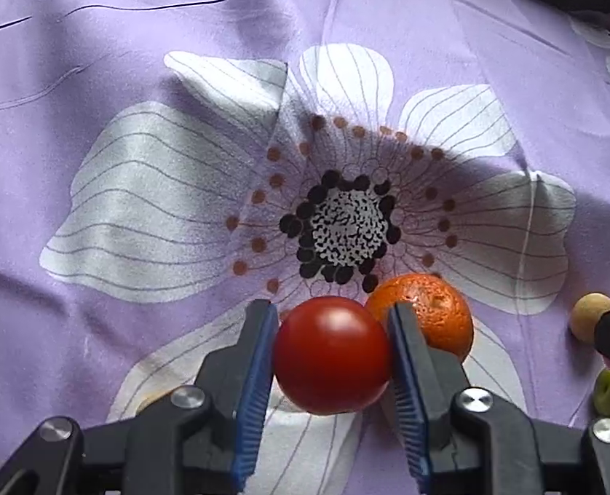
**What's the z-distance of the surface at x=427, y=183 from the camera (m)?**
0.193 m

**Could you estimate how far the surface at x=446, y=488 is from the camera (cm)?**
6.8 cm

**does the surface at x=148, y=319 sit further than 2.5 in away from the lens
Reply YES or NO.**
YES

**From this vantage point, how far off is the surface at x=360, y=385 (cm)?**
10.4 cm

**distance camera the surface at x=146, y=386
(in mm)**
142 mm

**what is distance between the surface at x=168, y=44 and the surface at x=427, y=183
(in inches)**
5.9 in

